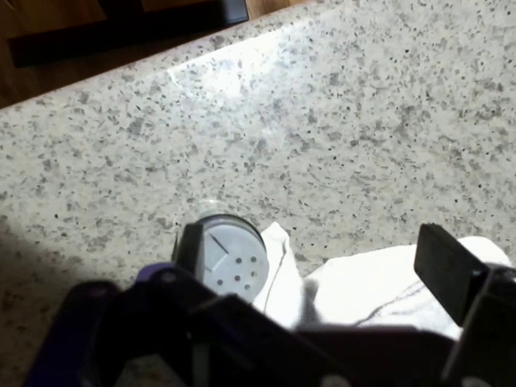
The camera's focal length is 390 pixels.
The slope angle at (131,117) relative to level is 0 degrees.
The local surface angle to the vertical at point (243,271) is 80 degrees.
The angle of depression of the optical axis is 78 degrees.
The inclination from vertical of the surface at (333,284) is 78 degrees.
